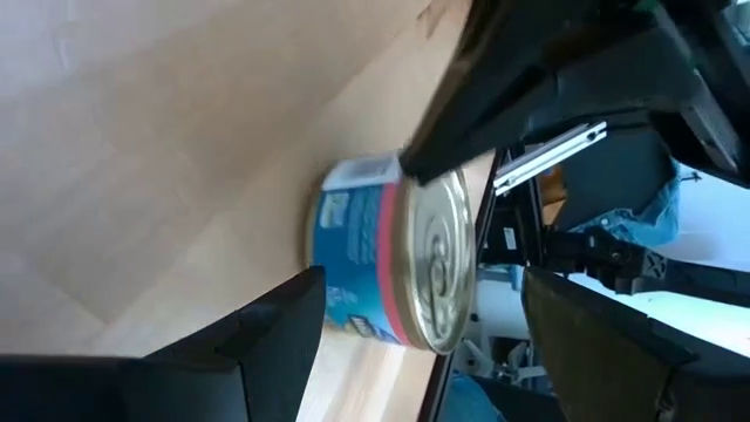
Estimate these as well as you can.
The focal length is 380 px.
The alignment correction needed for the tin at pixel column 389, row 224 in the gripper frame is 0.7 cm left and 1.0 cm up.
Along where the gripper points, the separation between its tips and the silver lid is 3.7 cm.
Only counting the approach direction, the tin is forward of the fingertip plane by 2.0 cm.
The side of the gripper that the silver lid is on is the right.
